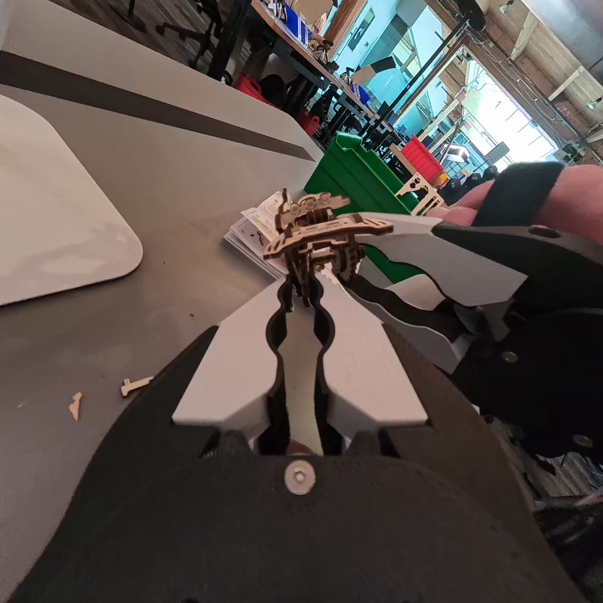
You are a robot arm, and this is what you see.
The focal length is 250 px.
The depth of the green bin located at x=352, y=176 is 40.9 centimetres.
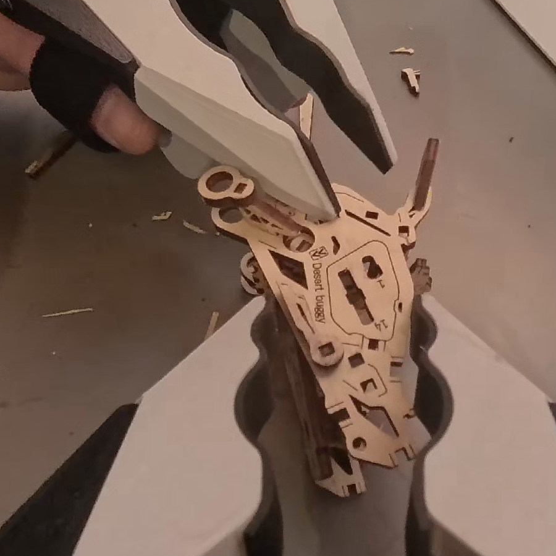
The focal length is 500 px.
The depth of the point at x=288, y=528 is 15.9 centimetres.
